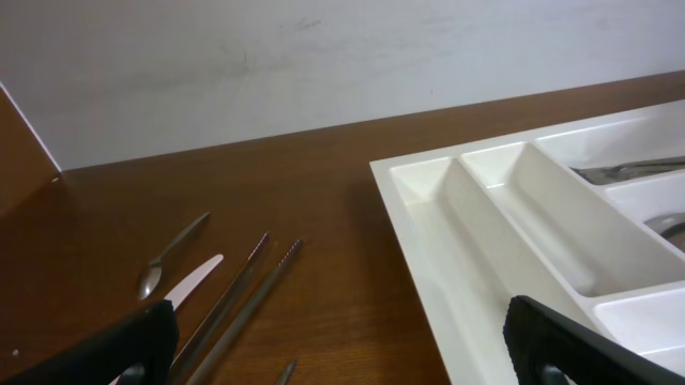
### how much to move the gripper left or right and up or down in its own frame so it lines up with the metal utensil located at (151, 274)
20.0cm left, then 16.1cm down

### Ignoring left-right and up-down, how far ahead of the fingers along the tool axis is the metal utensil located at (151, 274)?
21.4cm

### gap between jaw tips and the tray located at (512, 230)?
23.4cm

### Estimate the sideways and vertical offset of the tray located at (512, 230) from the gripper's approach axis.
13.8cm right, then 8.0cm down

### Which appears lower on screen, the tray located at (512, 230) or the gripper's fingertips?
the gripper's fingertips

